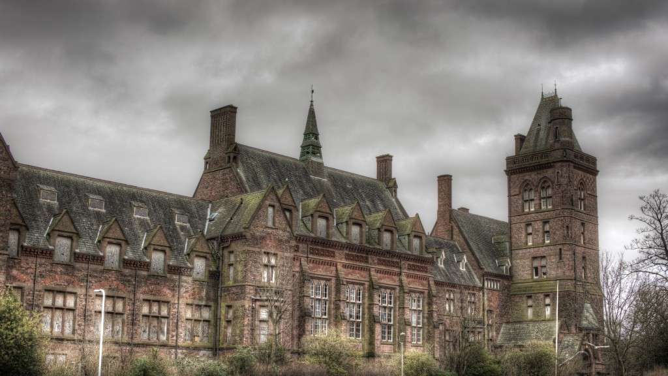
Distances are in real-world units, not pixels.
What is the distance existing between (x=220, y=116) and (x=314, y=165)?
9.91 metres

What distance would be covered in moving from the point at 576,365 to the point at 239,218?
110ft

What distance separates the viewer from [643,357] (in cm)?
7362

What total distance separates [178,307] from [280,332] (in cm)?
724

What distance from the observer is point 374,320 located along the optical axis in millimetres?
63594

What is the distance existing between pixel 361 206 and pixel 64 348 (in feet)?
93.6

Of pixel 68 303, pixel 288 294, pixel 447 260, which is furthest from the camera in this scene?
pixel 447 260

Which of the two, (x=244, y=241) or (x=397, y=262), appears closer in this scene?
(x=244, y=241)

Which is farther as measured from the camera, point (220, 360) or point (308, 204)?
point (308, 204)

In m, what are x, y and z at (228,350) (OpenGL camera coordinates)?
(-6.97, -10.72, -54.91)

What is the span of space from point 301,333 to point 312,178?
15.6m

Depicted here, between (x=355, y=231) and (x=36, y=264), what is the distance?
25.5 meters

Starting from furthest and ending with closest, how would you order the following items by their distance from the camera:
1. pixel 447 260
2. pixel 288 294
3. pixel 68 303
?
1. pixel 447 260
2. pixel 288 294
3. pixel 68 303

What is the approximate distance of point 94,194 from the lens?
5416 cm

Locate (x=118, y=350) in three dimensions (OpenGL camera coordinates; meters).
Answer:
(-12.86, -9.71, -49.53)

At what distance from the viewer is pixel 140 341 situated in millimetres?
51375

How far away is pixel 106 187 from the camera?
55781 millimetres

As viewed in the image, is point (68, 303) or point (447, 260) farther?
point (447, 260)

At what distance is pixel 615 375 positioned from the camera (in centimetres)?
7344

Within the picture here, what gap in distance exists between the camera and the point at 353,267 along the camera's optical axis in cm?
6362

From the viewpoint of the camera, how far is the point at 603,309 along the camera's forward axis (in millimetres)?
73125

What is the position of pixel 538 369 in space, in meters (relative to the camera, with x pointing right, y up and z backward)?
(16.72, -14.85, -67.88)

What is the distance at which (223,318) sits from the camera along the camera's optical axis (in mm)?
55688
